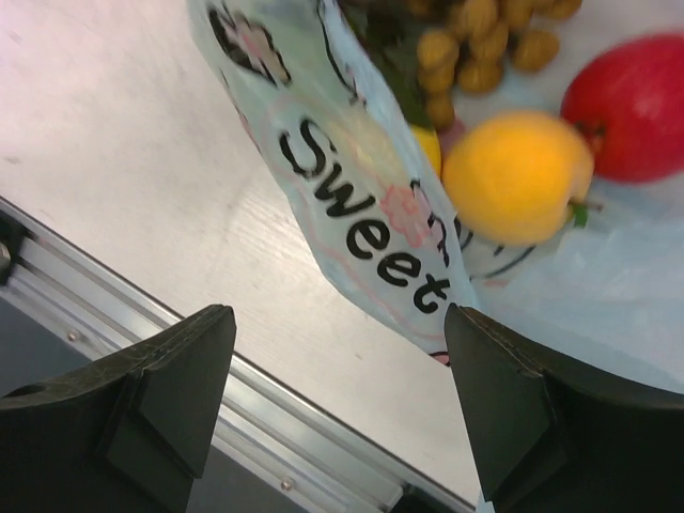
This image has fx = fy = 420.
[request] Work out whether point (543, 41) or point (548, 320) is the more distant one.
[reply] point (548, 320)
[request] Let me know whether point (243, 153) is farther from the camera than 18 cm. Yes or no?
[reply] yes
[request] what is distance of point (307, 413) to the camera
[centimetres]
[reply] 35.5 cm
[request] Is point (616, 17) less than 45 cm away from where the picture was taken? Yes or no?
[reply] yes
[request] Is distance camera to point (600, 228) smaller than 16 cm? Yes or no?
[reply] no
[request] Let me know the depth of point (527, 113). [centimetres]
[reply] 23.5 cm
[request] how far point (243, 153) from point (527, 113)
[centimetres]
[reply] 20.8 cm
